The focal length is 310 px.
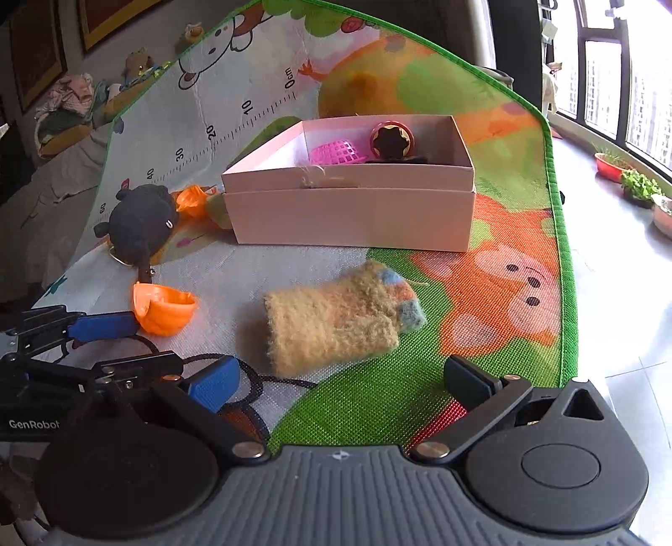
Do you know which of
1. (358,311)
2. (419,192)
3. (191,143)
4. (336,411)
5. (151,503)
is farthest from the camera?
(191,143)

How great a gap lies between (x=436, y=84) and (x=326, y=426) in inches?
17.19

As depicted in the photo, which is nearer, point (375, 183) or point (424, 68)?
point (375, 183)

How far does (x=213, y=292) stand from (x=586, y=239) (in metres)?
1.45

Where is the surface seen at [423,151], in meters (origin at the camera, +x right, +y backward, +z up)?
(0.102, -0.349, 0.159)

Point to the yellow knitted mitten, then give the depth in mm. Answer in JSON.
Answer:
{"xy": [332, 326], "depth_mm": 162}

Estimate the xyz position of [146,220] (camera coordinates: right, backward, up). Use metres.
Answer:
(-0.192, -0.266, 0.062)

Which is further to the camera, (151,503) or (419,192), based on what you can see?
(419,192)

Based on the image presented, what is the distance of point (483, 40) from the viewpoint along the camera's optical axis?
0.50 meters

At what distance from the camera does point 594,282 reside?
0.86m

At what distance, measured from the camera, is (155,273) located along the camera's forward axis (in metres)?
0.27

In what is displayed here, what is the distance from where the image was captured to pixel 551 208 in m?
0.25

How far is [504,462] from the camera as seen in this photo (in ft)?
0.15

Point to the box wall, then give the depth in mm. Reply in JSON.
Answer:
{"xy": [349, 219], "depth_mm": 223}

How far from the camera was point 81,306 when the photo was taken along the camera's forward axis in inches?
9.57

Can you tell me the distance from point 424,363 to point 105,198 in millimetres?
882

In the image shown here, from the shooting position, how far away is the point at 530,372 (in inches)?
5.35

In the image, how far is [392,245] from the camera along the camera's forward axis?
228mm

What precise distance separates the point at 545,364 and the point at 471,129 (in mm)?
334
